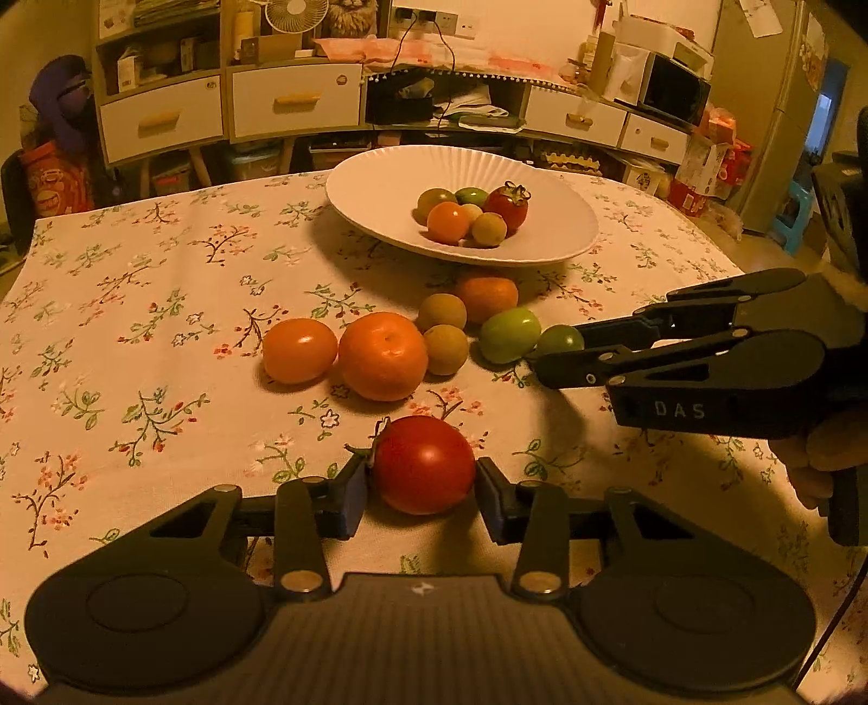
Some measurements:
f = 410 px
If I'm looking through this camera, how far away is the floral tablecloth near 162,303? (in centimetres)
19.0 cm

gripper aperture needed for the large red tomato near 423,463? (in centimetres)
3.2 cm

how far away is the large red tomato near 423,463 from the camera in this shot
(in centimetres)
11.6 cm

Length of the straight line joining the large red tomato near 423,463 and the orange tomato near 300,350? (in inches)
2.9 in

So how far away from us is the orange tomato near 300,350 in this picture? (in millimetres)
157 mm

